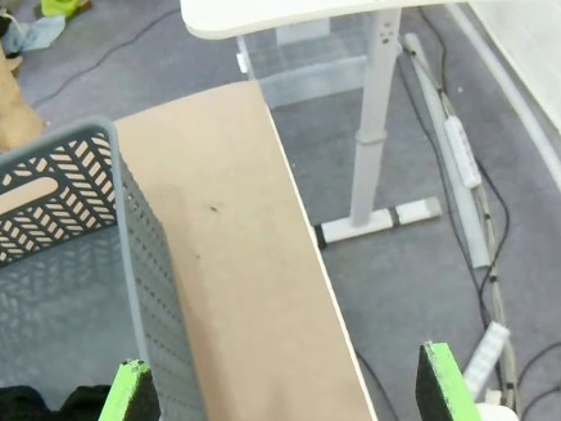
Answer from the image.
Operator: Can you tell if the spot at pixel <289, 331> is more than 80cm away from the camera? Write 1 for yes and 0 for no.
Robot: 0
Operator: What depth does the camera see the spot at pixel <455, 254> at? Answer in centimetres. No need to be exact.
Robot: The camera is 130cm from the spot at pixel <455, 254>.
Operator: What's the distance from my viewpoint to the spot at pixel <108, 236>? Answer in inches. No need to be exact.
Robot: 16in.
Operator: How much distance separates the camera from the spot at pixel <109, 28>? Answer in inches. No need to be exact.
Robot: Its depth is about 76in.
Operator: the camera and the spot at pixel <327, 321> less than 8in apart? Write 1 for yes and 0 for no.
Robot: 0
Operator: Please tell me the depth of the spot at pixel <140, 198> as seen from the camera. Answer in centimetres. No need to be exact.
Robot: Somewhere near 32cm.
